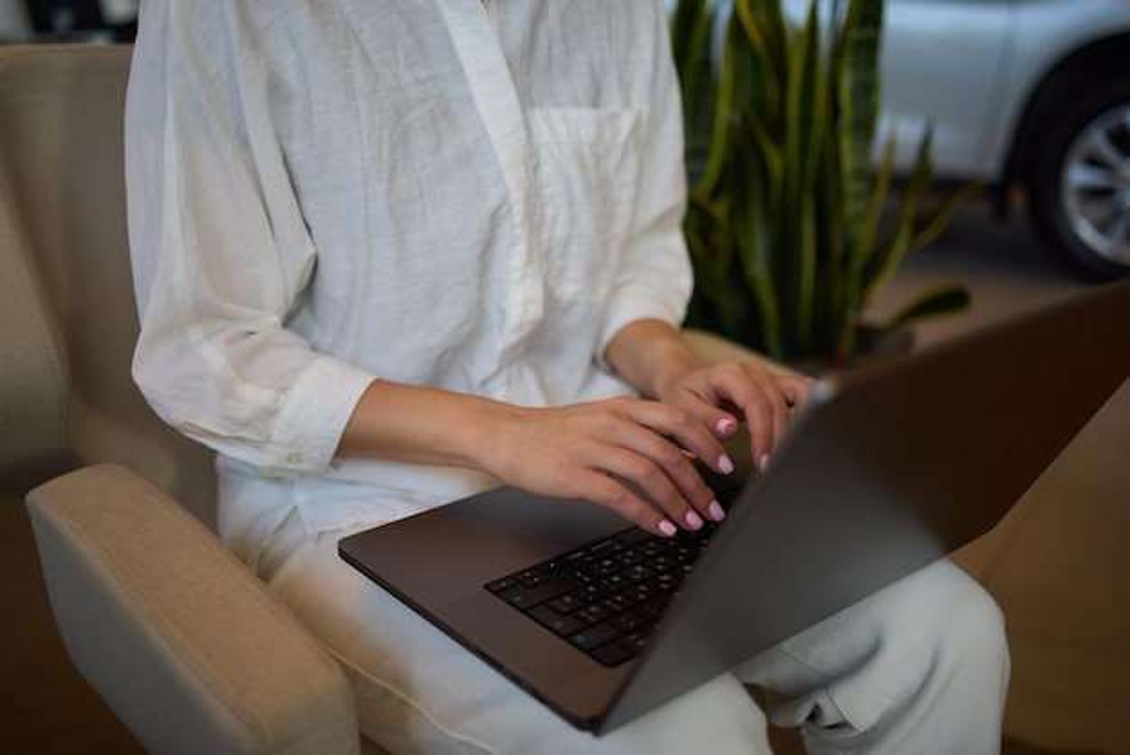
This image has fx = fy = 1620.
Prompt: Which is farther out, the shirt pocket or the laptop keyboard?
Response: shirt pocket

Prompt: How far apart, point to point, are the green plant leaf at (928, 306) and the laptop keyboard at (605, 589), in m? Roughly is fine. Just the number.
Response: 1.4

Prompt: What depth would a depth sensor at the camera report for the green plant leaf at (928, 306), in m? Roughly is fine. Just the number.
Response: 2.3

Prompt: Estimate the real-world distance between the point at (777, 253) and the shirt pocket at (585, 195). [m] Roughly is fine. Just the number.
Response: 0.9

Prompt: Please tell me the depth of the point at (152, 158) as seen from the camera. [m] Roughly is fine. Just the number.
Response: 1.1

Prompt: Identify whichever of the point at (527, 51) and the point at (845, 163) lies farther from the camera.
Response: point at (845, 163)

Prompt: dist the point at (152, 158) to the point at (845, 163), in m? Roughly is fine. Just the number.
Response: 1.2

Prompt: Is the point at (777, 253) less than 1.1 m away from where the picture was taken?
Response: no

